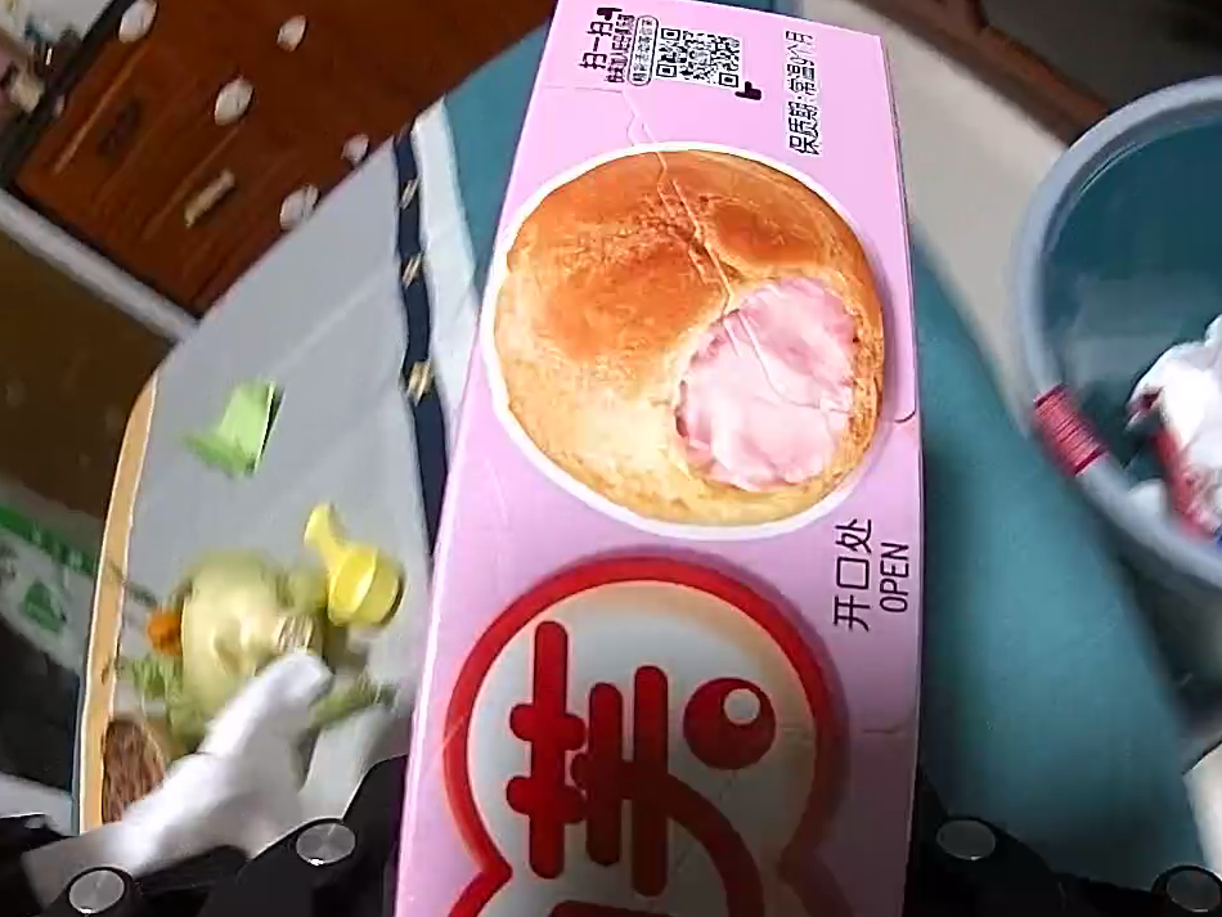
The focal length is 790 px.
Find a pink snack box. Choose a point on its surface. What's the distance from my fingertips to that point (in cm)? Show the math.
Where the fingertips would meet: at (653, 714), depth ≈ 12.9 cm
Pink snack box: at (660, 780), depth ≈ 6.4 cm
Ahead = object depth − fingertip depth = 6.4 − 12.9 = -6.5 cm
Right of the fingertips ≈ 0.0 cm
Down from the fingertips ≈ -1.3 cm
Distance = √(ahead² + right² + down²) = √((-6.5)² + 0.0² + (-1.3)²) = 6.6 cm
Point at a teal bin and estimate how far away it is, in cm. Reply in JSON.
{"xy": [1154, 228], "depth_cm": 30.2}
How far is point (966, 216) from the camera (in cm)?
80.9
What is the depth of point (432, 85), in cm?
111.6
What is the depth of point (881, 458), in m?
0.074
